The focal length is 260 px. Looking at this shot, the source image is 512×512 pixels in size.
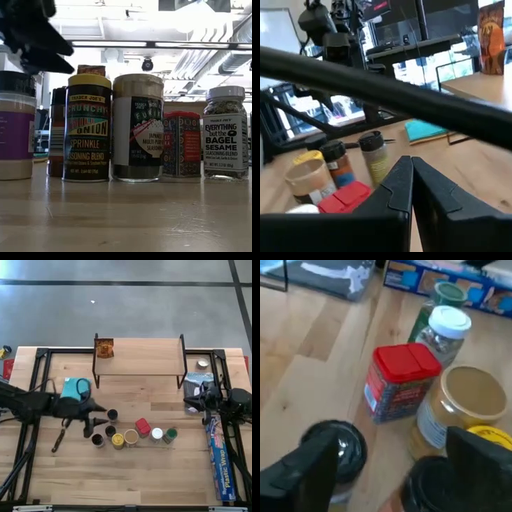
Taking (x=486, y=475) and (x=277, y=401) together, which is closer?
(x=486, y=475)

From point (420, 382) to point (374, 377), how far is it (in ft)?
0.157

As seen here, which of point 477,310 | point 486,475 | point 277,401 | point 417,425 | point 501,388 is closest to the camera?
point 486,475

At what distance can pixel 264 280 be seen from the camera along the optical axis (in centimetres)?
44.2

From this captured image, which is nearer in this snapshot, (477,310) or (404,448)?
(404,448)

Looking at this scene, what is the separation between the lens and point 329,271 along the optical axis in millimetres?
497

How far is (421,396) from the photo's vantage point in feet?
0.964

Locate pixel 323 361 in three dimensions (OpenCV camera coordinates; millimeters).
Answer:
(-86, -34, 350)

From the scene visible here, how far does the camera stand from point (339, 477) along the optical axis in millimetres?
150

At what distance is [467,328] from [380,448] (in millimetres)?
162

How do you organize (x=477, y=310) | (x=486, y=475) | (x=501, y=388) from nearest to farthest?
(x=486, y=475), (x=501, y=388), (x=477, y=310)

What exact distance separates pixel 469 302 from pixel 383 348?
1.107 feet

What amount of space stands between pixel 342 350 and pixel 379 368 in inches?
5.22

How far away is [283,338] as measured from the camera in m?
0.360

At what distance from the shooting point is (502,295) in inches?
20.30

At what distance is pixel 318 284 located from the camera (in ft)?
1.518

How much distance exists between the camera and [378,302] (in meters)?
0.478

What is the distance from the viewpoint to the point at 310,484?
0.234 ft

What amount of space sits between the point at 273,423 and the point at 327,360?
120mm

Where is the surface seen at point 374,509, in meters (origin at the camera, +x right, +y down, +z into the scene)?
(-0.011, 0.118, 0.240)

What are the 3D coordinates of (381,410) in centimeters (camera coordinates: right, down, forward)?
(-0.6, 2.8, 28.4)
